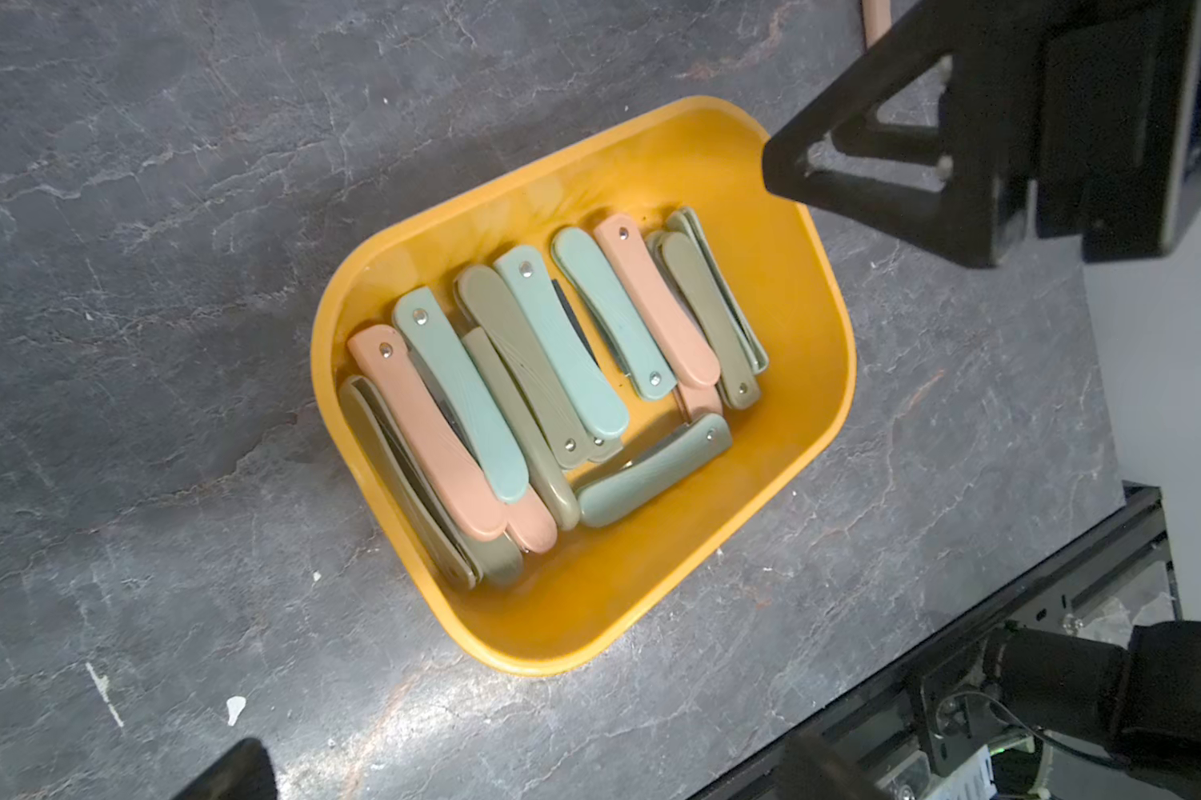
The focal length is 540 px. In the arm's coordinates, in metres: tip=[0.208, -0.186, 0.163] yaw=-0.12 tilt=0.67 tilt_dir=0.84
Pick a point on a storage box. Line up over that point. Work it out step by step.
Storage box: at (681, 156)
Spot straight below the gripper: (376, 601)
Offset right in the image: about 0.143 m
Offset up in the image: about 0.205 m
Image right, in the arm's axes = (cos(yaw), sin(yaw)) = (cos(-0.12), sin(-0.12)) = (0.993, -0.120)
Image up, in the arm's axes = (-sin(yaw), cos(yaw)) = (0.120, 0.993)
Move = offset right * image right + offset up * image up = 0.143 * (0.993, -0.120) + 0.205 * (0.120, 0.993) = (0.167, 0.186) m
New position = tip + move = (0.208, -0.186) + (0.167, 0.186) = (0.375, 0.000) m
Length of the move = sqrt(0.167^2 + 0.186^2) = 0.250 m
Lined up already (within 0.02 m)? 0.250 >= 0.02, so no
